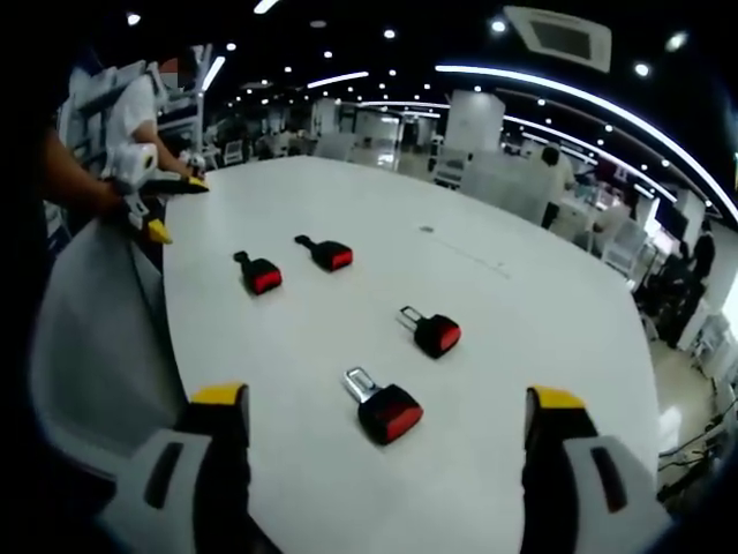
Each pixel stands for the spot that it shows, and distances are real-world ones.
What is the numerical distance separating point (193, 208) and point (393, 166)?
16.976 ft

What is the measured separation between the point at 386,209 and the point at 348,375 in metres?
0.568

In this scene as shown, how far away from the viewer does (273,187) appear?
2.803 feet

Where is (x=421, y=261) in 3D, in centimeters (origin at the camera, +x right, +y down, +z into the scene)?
(8.8, -4.2, 47.2)

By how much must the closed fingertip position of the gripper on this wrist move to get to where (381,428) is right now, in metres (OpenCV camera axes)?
(0.000, 0.063, 0.057)

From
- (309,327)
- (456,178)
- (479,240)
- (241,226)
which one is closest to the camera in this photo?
(309,327)

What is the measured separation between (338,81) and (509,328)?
7.085 meters

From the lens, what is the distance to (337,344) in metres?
0.286

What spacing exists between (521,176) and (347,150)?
118.5cm

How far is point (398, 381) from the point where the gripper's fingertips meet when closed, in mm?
136

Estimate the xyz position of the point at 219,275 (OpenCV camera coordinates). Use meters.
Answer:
(-0.276, -0.013, 0.367)

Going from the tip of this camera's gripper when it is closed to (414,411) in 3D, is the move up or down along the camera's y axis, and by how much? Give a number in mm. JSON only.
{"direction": "down", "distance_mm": 53}

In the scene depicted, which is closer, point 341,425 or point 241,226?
point 341,425

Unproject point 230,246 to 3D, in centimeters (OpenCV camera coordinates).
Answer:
(-31.3, -7.8, 45.0)

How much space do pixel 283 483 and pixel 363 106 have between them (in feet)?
22.450

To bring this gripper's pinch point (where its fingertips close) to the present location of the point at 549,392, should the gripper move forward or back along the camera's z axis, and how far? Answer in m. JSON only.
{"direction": "back", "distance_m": 0.062}

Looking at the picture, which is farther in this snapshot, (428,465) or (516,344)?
(516,344)

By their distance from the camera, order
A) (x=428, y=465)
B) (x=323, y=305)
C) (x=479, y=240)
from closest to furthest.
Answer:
(x=428, y=465)
(x=323, y=305)
(x=479, y=240)

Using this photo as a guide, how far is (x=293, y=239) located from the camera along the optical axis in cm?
49.5

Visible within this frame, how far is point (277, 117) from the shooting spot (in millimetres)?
4813

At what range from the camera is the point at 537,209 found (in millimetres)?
858

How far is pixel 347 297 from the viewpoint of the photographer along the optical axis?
362 millimetres

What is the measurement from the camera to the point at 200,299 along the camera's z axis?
1.022 ft

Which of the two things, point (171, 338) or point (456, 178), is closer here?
point (171, 338)

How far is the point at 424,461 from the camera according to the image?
0.178 m

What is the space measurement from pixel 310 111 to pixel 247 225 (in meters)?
6.471

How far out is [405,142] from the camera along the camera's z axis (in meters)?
5.200
